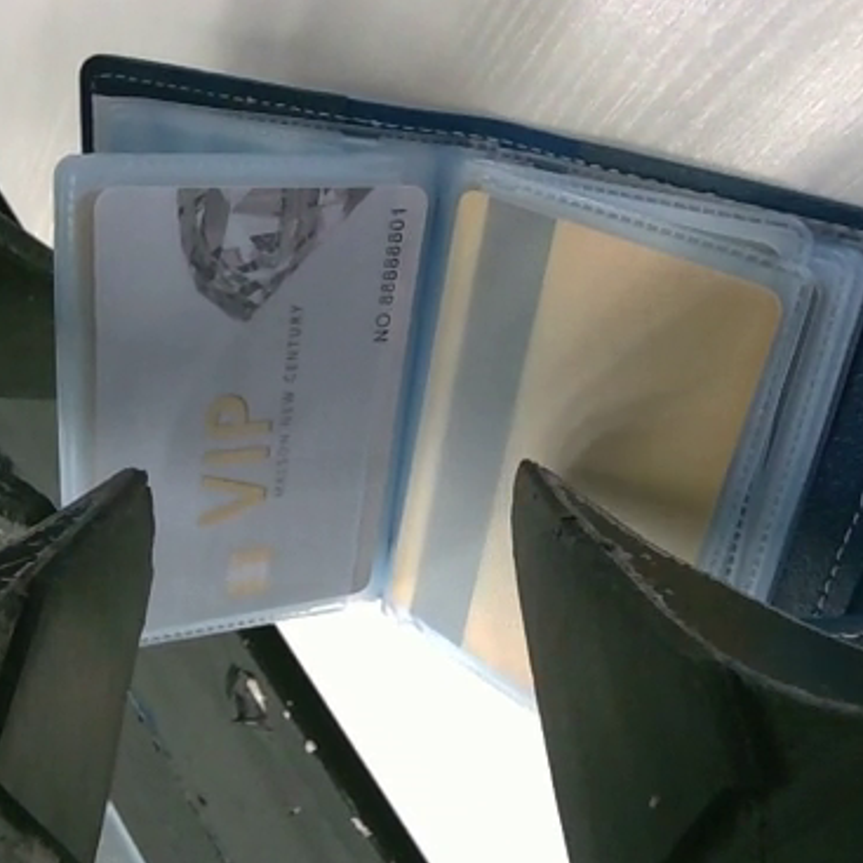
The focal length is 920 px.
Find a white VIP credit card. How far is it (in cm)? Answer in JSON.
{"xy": [252, 306], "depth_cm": 15.2}
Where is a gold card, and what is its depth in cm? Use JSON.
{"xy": [598, 356], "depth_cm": 14.4}
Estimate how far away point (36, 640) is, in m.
0.092
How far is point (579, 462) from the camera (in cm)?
15.0
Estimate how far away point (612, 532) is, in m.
0.114
